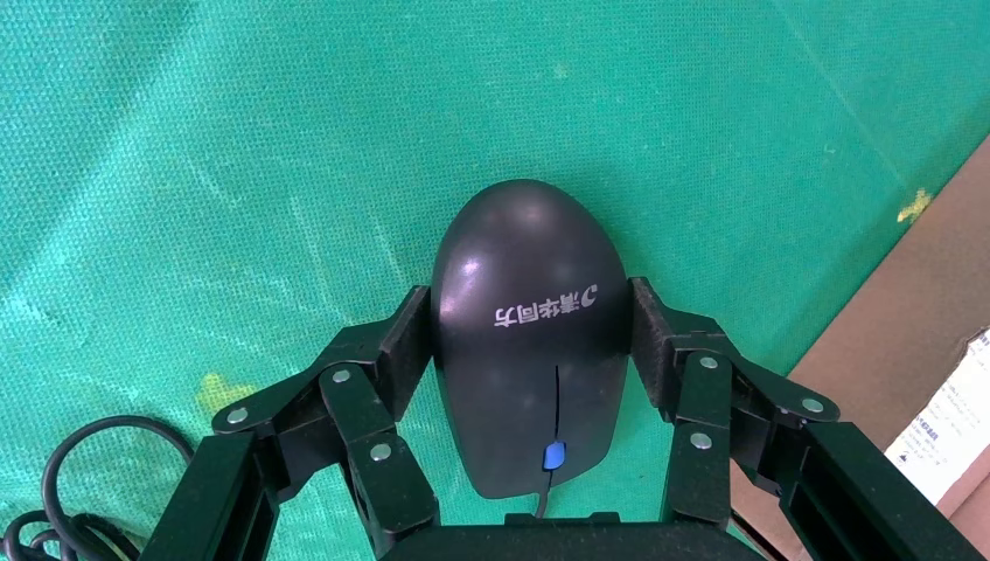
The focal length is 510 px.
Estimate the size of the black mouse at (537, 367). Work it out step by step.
True size ≈ 9.4 cm
Edges: (521, 180), (548, 488)
Size in pixels = sqrt((548 - 521)^2 + (488 - 180)^2) = 309 px
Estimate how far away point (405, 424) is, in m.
0.165
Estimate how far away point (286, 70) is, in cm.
12.4
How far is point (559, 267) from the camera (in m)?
0.131
